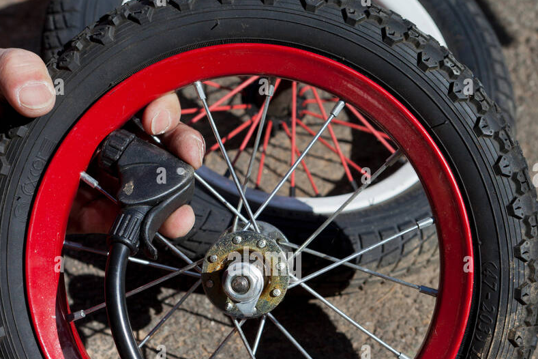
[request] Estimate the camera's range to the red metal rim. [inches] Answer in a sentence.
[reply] The camera sees the red metal rim at a depth of 24.2 inches.
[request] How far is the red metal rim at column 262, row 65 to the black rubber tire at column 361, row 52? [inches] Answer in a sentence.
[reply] The straight-line distance between the red metal rim at column 262, row 65 and the black rubber tire at column 361, row 52 is 2.3 inches.
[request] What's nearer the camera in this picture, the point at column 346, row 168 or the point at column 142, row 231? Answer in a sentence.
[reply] Comparing the point at column 346, row 168 and the point at column 142, row 231, the smaller distance from the camera belongs to the point at column 142, row 231.
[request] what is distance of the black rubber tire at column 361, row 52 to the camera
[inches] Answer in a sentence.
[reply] Along the camera's viewing axis, the black rubber tire at column 361, row 52 is 23.3 inches out.
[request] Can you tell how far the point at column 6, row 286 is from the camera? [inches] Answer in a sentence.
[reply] In this image, the depth of the point at column 6, row 286 is roughly 24.3 inches.
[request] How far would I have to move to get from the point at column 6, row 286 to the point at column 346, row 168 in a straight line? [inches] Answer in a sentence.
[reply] Between the point at column 6, row 286 and the point at column 346, row 168, the distance is 11.8 inches.
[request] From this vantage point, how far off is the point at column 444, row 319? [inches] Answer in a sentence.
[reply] The z-distance from the camera to the point at column 444, row 319 is 24.1 inches.
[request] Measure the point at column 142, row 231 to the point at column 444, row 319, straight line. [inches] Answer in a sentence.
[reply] distance from the point at column 142, row 231 to the point at column 444, row 319 is roughly 6.9 inches
